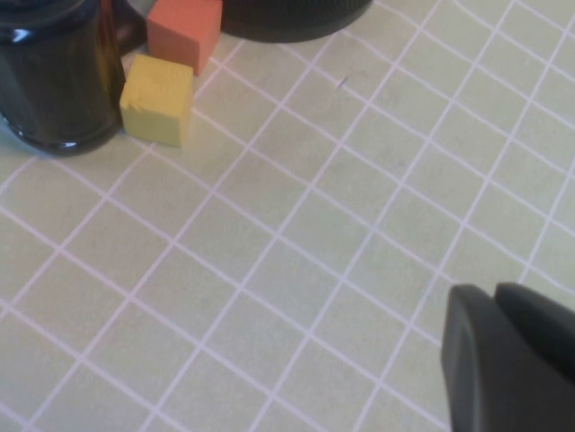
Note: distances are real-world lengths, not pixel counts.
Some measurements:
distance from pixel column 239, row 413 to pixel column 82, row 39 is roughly 21 cm
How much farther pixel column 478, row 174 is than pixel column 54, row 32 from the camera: 15 cm.
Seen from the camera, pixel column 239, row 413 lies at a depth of 30 cm.
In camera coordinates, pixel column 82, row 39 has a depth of 25 cm.
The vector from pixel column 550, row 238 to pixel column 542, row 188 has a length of 4 cm.
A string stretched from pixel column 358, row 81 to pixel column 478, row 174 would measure 11 cm.
